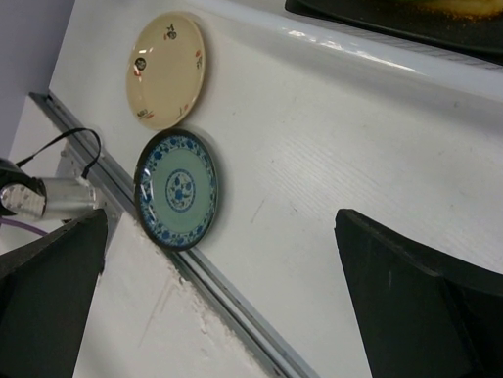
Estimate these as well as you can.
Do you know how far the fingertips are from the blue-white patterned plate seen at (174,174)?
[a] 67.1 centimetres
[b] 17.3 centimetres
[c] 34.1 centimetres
c
